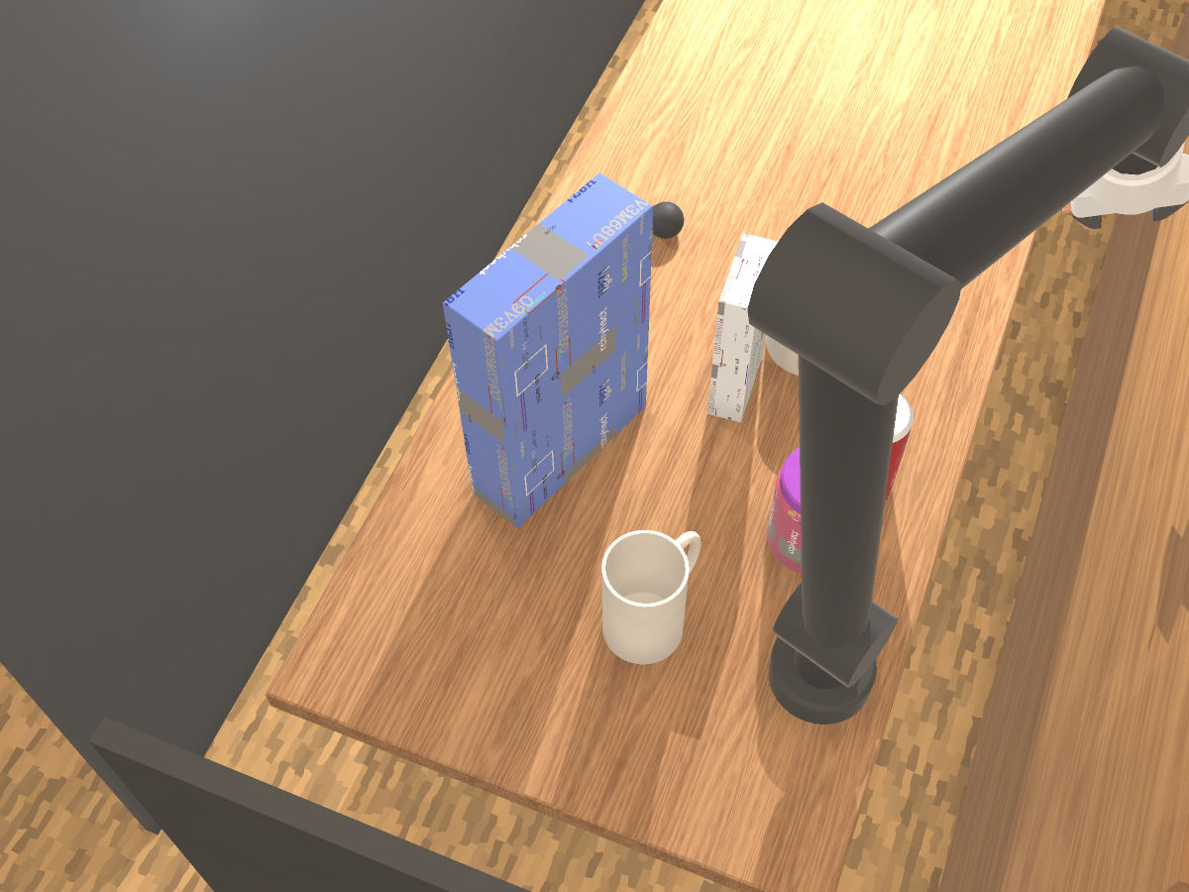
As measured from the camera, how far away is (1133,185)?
3.344 feet

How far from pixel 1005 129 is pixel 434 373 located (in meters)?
1.088

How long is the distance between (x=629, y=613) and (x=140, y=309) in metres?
0.663

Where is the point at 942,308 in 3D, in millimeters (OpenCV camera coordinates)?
(163, -64, 648)

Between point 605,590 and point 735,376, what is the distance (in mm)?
273

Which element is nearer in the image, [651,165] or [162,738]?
[651,165]

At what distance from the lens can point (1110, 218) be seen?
253.1 cm

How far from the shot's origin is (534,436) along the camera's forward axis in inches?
47.95

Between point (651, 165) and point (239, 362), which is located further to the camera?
point (239, 362)

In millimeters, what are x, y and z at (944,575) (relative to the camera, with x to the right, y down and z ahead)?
(539, 199, 2126)

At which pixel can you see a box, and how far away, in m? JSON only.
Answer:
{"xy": [737, 334], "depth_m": 1.260}

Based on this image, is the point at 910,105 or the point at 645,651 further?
the point at 910,105

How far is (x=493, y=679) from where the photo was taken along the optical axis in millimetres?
1221

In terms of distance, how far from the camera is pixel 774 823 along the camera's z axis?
1.147m

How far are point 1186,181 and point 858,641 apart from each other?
436 mm

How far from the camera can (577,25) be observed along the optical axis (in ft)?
8.265

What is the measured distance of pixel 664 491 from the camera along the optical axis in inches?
52.28

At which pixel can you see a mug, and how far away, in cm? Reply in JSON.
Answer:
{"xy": [646, 581], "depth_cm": 124.5}

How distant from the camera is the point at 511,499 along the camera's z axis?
1265mm
